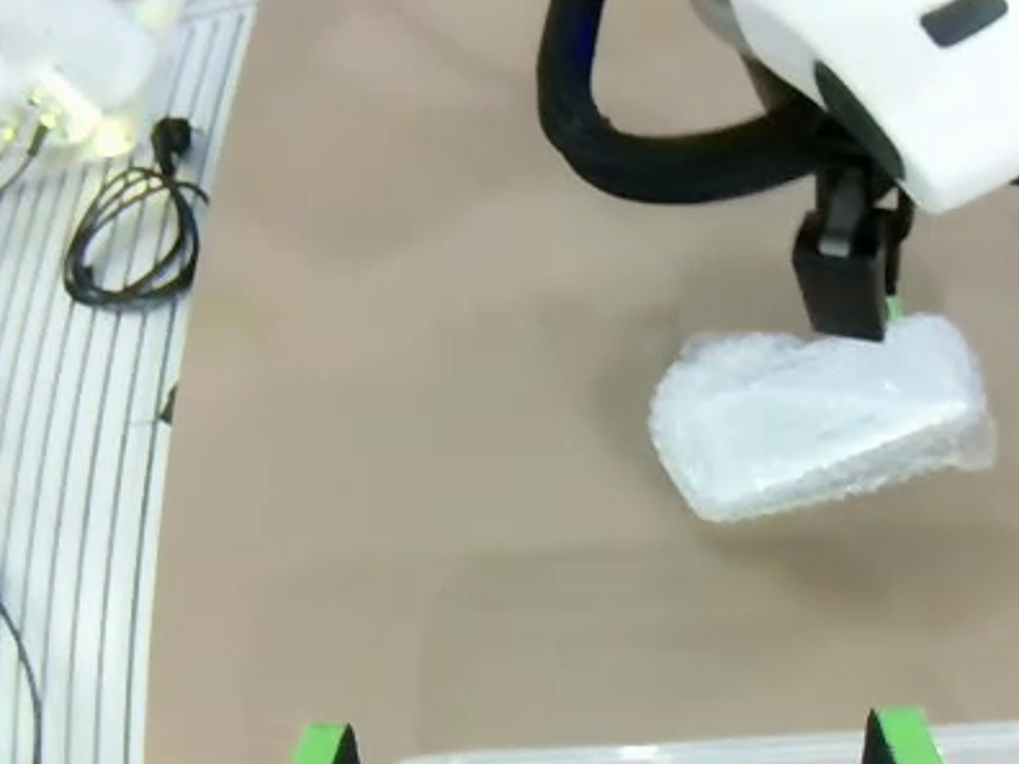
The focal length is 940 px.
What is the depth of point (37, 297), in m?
0.774
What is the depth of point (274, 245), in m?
0.582
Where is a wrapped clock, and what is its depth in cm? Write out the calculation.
Pixel: (822, 418)
Endpoints: (652, 439), (983, 391)
Apparent size = √((983 − 652)² + (439 − 391)²) = 334 px
Real size ≈ 15.7 cm
Depth = focal length × real size ÷ apparent size = 940 × 15.7 ÷ 334 = 44.2 cm
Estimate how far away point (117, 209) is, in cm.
77.1
